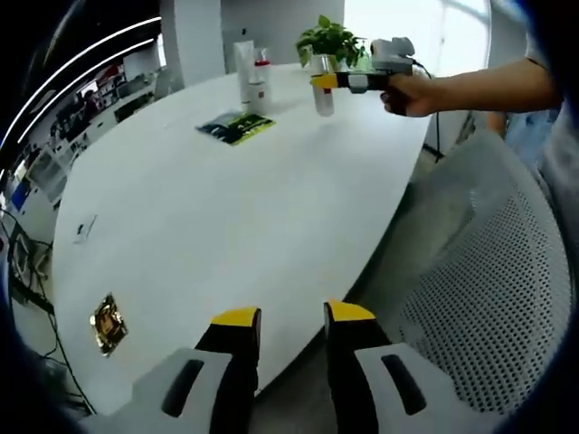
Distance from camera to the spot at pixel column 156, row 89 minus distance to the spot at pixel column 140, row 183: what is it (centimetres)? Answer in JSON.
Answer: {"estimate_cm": 104.5}
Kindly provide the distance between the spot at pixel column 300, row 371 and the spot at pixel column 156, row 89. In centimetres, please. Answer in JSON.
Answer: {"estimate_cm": 238.0}
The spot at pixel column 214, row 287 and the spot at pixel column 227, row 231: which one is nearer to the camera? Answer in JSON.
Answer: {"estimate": "spot at pixel column 214, row 287"}
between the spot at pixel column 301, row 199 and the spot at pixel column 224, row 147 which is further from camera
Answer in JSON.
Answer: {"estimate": "spot at pixel column 224, row 147"}
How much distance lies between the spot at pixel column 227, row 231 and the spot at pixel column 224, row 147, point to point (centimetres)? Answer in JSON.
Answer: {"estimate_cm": 18.0}
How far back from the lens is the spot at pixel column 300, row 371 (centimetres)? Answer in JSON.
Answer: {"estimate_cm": 12.0}
